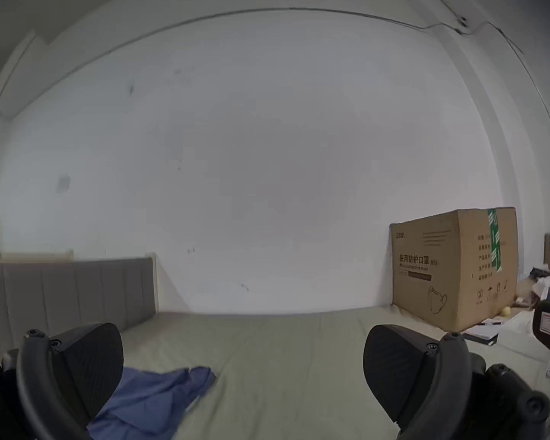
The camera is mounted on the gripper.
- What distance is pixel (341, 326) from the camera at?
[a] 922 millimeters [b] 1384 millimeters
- a
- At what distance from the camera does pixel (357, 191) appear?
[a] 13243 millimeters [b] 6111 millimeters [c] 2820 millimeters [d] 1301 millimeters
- d
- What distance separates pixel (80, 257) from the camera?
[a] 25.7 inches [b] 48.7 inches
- b
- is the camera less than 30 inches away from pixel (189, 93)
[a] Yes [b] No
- b
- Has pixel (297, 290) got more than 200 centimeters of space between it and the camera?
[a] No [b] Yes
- a
